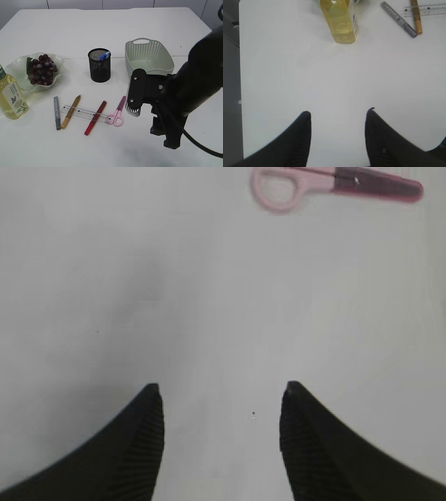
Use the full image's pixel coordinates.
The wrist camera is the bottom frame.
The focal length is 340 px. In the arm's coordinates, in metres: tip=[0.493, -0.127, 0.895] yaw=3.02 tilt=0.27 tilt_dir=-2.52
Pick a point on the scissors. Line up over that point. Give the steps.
Scissors: at (327, 182)
Spot straight below the gripper: (184, 321)
Offset right in the picture ~ 0.095 m
Offset up in the picture ~ 0.088 m
Picture right, in the arm's axes = (cos(yaw), sin(yaw)) = (cos(3.02), sin(3.02)) = (-0.993, 0.121)
Picture up, in the arm's axes = (-sin(yaw), cos(yaw)) = (-0.121, -0.993)
Move = offset right * picture right + offset up * picture up = 0.095 * (-0.993, 0.121) + 0.088 * (-0.121, -0.993) = (-0.105, -0.076) m
Target = tip + move = (0.493, -0.127) + (-0.105, -0.076) = (0.388, -0.203) m
Distance to move = sqrt((-0.105)**2 + (-0.076)**2) = 0.130 m
Lined up before the move (within 0.02 m)? 0.130 >= 0.02, so no
